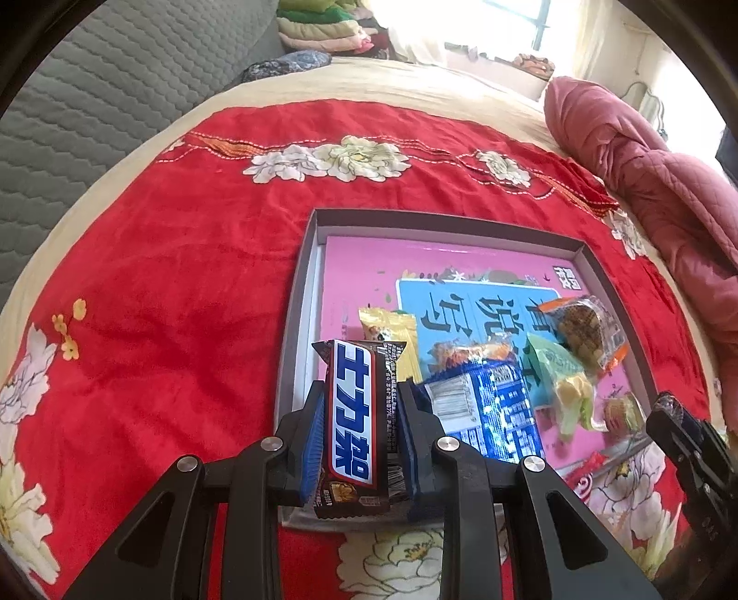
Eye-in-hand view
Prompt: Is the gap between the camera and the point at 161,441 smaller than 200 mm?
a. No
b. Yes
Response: b. Yes

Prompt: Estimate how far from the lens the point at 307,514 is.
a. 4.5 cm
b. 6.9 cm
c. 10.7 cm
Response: c. 10.7 cm

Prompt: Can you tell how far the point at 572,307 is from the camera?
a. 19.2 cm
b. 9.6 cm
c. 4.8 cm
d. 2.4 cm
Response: a. 19.2 cm

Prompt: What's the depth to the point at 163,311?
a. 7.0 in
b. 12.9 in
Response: a. 7.0 in

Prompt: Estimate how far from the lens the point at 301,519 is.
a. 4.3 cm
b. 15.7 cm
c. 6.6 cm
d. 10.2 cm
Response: d. 10.2 cm

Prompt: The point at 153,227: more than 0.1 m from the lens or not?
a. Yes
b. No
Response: a. Yes

